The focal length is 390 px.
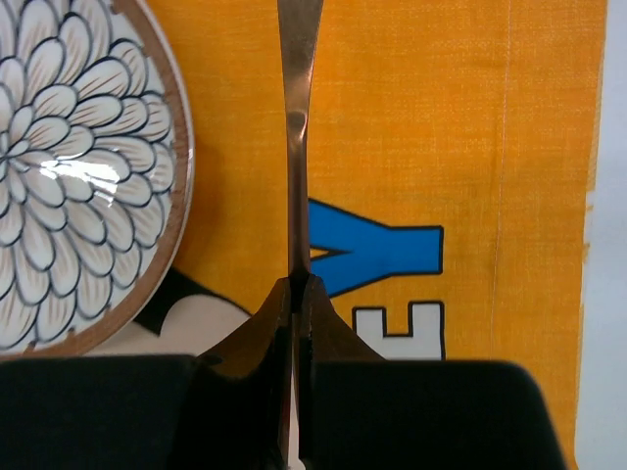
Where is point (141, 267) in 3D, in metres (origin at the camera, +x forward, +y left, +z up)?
(0.178, 0.080, -0.014)

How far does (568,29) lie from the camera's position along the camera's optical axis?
0.18 metres

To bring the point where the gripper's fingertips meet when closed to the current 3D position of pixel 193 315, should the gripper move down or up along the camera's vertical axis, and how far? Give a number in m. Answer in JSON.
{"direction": "down", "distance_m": 0.021}

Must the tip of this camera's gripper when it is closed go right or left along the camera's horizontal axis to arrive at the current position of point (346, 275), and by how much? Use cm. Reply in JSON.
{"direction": "right", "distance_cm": 2.1}

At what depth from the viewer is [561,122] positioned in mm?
189

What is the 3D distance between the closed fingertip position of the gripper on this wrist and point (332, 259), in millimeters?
51

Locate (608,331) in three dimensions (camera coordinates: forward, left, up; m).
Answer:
(0.199, -0.153, -0.049)

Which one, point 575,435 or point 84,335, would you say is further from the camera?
point 575,435

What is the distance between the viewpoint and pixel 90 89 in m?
0.18

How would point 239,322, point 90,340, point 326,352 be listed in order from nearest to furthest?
point 326,352 < point 90,340 < point 239,322

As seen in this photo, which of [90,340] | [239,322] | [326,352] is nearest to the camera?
[326,352]

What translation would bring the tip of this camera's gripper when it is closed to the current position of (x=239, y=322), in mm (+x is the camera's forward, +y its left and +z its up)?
(52, 34, -25)

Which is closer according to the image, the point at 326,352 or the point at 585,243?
the point at 326,352

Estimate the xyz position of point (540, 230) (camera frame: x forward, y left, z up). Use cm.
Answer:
(19.5, -11.4, 0.4)

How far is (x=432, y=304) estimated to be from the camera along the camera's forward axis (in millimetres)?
199

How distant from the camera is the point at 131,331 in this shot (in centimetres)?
20.3

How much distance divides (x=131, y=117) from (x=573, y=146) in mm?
216

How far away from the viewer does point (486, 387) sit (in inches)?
1.27

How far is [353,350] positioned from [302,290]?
0.166ft

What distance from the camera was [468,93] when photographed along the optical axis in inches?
7.43

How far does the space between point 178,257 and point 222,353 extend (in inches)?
5.08

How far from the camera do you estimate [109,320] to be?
0.579ft

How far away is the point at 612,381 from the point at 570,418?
2.9cm

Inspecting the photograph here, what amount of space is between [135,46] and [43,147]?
0.233ft

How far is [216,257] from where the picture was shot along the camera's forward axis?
19.7 centimetres

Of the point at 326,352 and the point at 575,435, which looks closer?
the point at 326,352

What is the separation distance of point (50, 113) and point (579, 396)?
30.6cm
